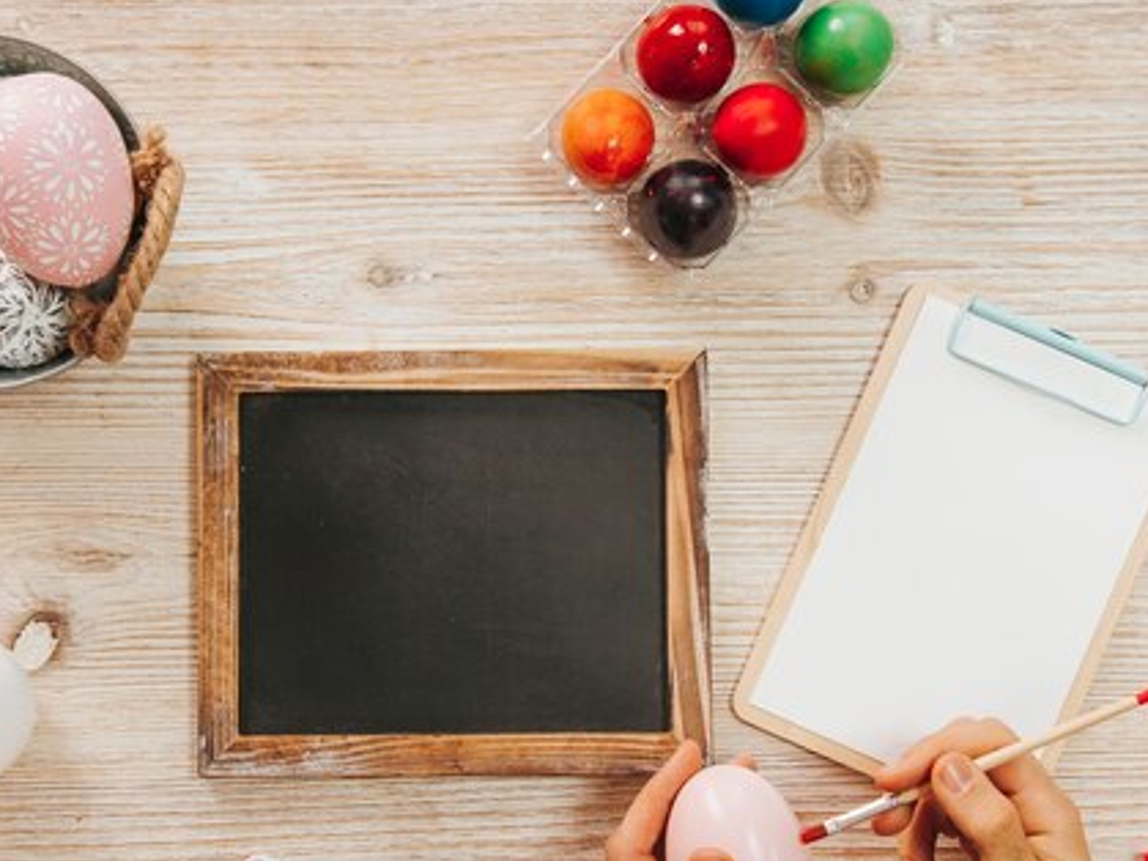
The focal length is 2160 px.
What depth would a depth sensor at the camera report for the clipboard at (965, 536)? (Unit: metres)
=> 1.057 meters
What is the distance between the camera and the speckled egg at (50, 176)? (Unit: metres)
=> 0.906 meters
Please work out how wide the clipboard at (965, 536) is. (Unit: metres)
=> 0.162 meters
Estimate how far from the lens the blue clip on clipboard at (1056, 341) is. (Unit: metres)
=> 1.050 meters
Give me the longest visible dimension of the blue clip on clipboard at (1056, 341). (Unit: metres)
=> 0.101 meters
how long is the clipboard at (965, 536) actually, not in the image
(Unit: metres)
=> 0.239 meters
